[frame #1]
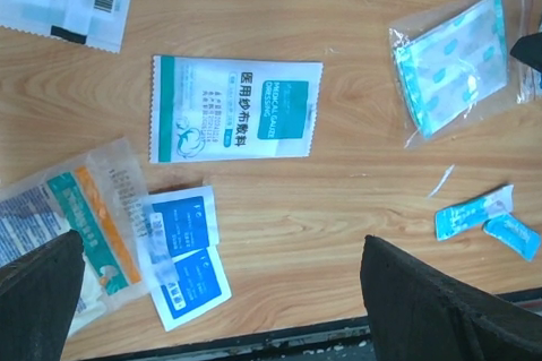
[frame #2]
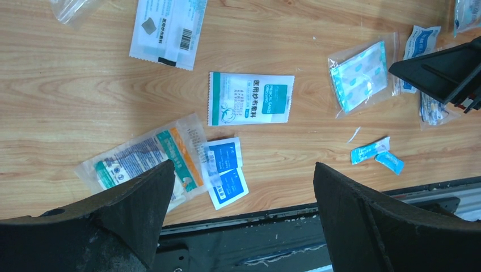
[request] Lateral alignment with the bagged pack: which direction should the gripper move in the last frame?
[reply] right
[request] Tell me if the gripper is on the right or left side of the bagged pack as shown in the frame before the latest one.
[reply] left
